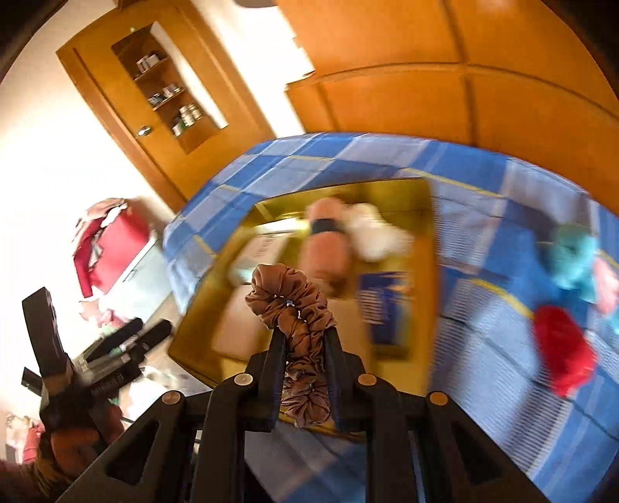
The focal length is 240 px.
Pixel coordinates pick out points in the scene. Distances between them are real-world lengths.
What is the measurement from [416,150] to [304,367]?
417 mm

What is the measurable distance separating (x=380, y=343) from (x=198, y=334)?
229mm

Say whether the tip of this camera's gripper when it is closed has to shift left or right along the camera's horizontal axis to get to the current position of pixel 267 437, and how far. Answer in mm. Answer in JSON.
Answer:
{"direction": "left", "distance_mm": 37}

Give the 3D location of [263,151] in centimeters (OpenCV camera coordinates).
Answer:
(-13.5, -39.1, 70.6)

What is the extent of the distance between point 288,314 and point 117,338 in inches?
9.24

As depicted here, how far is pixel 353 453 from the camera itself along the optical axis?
5.86 inches

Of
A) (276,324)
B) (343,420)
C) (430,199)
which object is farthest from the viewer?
(430,199)

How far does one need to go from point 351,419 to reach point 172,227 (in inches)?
29.20

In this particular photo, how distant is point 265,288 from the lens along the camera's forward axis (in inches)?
4.76

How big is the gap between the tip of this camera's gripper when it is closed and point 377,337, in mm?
79

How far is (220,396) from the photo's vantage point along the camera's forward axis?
67mm

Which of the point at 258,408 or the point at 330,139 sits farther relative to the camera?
the point at 330,139

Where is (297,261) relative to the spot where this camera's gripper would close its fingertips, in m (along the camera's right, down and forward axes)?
(-0.010, -0.048, 0.173)

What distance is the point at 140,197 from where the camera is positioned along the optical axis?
1346 millimetres

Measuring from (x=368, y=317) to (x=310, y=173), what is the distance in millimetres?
365

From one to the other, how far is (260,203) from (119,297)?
1.437m

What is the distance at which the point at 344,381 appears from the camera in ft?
0.262

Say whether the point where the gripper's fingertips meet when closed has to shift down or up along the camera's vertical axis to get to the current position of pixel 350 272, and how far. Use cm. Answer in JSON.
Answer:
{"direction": "up", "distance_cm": 3.4}

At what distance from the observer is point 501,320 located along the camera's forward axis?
0.495 ft

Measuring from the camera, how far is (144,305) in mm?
1353

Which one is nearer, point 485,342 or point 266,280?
point 266,280

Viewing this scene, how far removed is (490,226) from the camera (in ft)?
0.690

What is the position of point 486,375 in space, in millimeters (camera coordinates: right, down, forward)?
(147, 85, 136)

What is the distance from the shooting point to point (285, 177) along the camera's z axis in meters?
0.502

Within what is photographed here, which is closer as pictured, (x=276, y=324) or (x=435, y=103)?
(x=276, y=324)

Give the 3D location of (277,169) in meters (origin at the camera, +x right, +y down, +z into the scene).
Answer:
(-0.067, -0.249, 0.550)

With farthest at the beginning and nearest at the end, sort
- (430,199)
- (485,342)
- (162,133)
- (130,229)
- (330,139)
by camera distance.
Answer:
1. (162,133)
2. (130,229)
3. (330,139)
4. (430,199)
5. (485,342)
